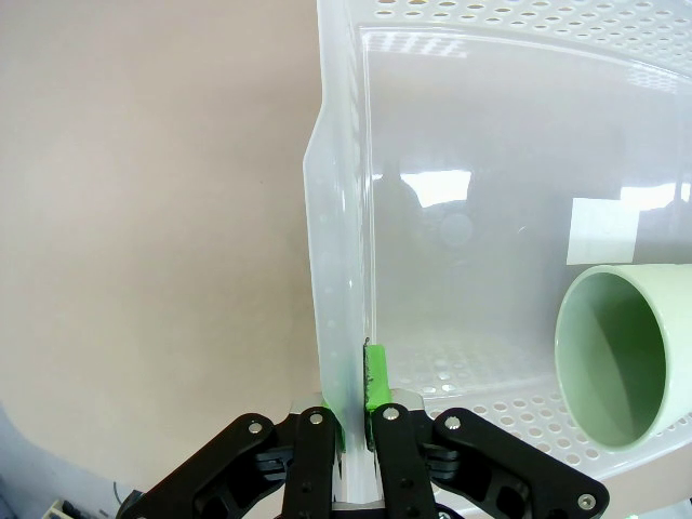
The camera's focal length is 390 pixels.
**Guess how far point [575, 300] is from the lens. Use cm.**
Roughly 19.7 centimetres.

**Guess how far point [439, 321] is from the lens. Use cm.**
Roughly 22.1 centimetres.

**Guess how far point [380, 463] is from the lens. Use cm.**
Roughly 8.7 centimetres.

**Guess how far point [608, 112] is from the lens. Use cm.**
Roughly 17.4 centimetres.

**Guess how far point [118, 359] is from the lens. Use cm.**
Roughly 27.0 centimetres.

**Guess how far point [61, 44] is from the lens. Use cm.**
Roughly 19.3 centimetres.

